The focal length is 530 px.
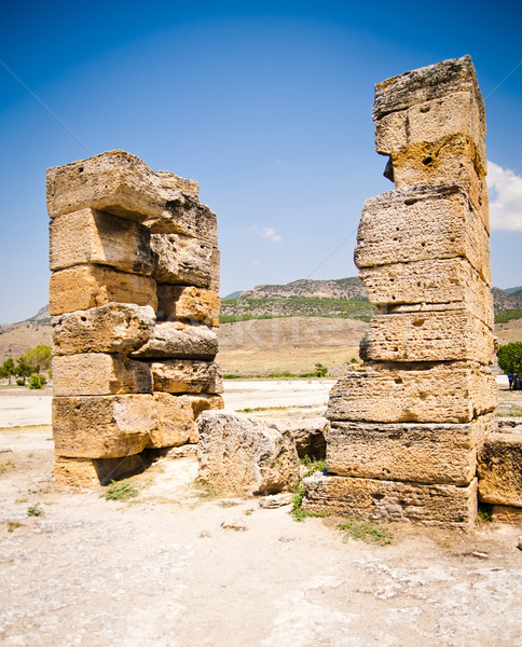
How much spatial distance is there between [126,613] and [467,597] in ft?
8.00

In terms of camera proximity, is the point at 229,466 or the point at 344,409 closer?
the point at 344,409

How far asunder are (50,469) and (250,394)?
14.6 metres

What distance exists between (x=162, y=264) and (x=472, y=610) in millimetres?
6751

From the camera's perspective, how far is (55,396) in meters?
7.77

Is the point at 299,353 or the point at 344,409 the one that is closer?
the point at 344,409

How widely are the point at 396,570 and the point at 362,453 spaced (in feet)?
4.64

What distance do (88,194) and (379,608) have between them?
6262 mm

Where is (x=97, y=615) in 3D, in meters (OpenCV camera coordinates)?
(-1.15, 2.06, 3.76)

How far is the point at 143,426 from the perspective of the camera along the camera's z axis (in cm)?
777

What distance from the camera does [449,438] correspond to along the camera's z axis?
520 cm

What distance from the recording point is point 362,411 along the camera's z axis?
565 centimetres

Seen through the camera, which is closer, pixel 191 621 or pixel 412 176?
pixel 191 621

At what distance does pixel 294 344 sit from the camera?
2279 inches

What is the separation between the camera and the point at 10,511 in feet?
21.0

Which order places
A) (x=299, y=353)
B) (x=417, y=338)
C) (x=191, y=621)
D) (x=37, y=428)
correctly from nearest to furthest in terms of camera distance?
(x=191, y=621) < (x=417, y=338) < (x=37, y=428) < (x=299, y=353)

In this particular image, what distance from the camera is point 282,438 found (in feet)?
22.3

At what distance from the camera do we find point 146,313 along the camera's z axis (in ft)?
25.8

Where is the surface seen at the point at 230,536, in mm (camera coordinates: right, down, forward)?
(-307, 2128, 5312)

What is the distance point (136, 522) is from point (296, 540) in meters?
1.94

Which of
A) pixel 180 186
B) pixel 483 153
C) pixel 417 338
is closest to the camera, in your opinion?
pixel 417 338

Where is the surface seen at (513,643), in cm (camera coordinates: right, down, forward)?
(154, 195, 325)

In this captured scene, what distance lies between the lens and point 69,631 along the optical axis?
354cm
